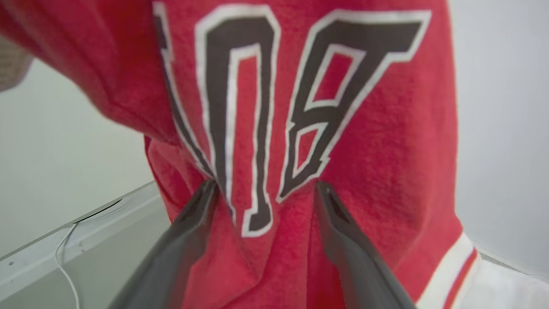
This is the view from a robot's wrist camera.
> How far away does the surface at (481, 60) sit from the point where this was shot? Answer in centimetres.
46.6 centimeters.
> Does the surface at (521, 108) appear closer to the camera than the surface at (141, 199) in this picture?
Yes.
> I want to know how far the surface at (24, 194) is from the camera. Answer in centimetres.
49.6 centimeters.
> Is it the case that the surface at (77, 103) is closer to the camera than the surface at (495, 78)?
No.
> What's the distance from my viewpoint to the surface at (526, 77)? Answer in centimetres.
42.9 centimeters.
> What distance is there between the surface at (521, 108) and the surface at (24, 194)? Answer in centimetres.
100.9 centimeters.
